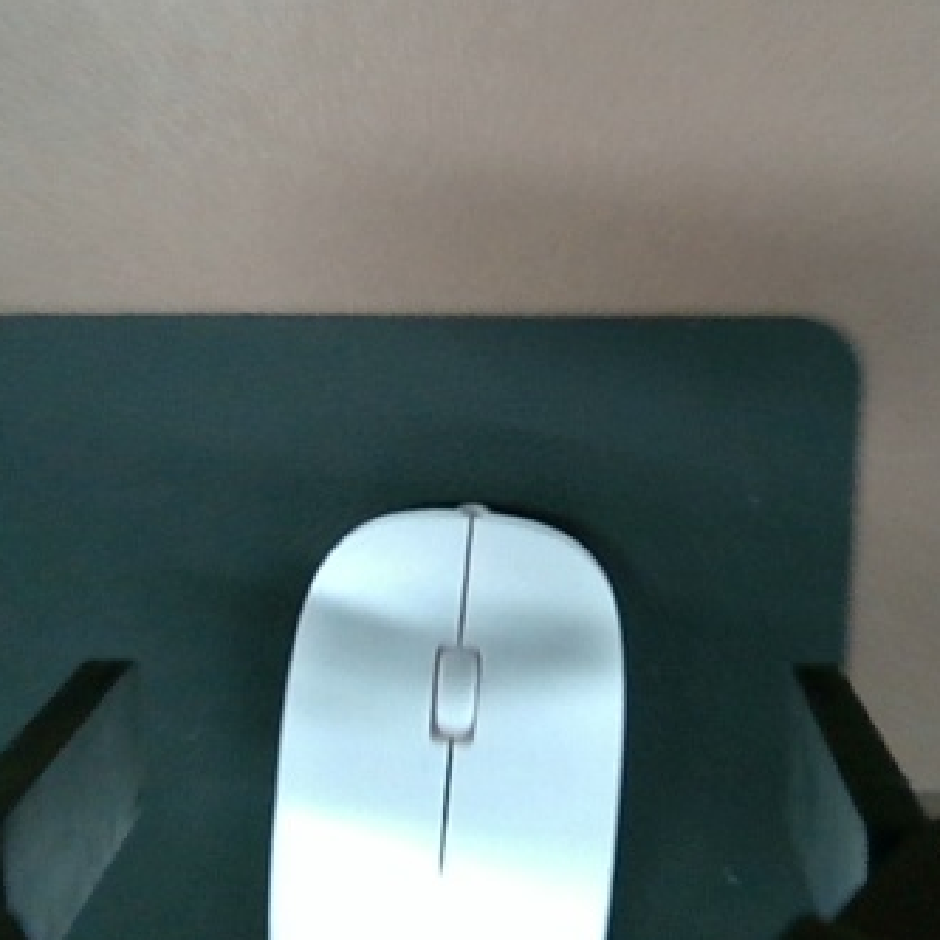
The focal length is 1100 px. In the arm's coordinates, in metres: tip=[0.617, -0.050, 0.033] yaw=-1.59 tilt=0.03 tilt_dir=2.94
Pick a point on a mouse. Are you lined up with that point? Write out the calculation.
Mouse: pixel (455, 653)
Spot straight below the gripper: (471, 663)
Error right in the image ~ -0.002 m
Error up in the image ~ 0.002 m
Image right, in the arm's axes = (cos(yaw), sin(yaw)) = (cos(-1.59), sin(-1.59)) = (-0.019, -1.000)
Image up, in the arm's axes = (-sin(yaw), cos(yaw)) = (1.000, -0.019)
Move = error right * image right + error up * image up = -0.002 * (-0.019, -1.000) + 0.002 * (1.000, -0.019) = (0.002, 0.002) m
New position = tip + move = (0.617, -0.050) + (0.002, 0.002) = (0.619, -0.048) m
Distance to move = sqrt(0.002**2 + 0.002**2) = 0.003 m
Lined up (within 0.02 m)? 0.003 < 0.02, so yes
